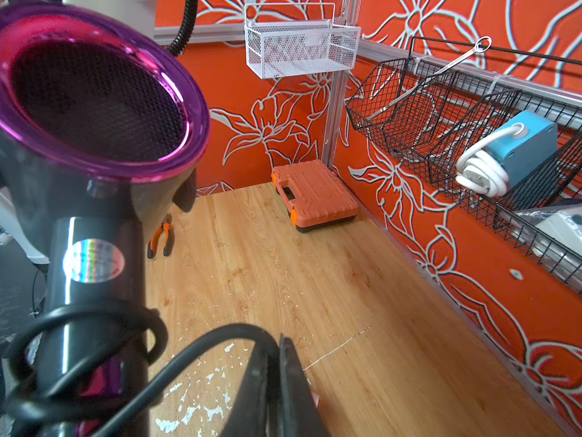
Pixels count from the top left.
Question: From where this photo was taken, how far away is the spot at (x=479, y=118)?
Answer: 42.8 cm

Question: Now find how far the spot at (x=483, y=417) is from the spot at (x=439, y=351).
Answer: 9.7 cm

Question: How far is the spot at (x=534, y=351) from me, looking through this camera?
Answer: 47.2 cm

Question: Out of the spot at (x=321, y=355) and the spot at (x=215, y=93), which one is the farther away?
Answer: the spot at (x=215, y=93)

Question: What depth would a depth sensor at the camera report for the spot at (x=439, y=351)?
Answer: 49.7 cm

